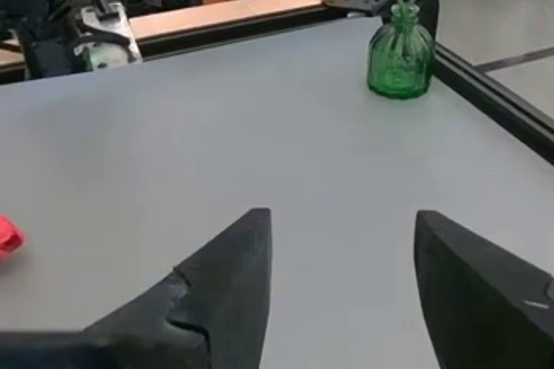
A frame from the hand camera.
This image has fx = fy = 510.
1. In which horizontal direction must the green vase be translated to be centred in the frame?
Left
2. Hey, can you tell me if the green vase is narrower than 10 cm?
Yes
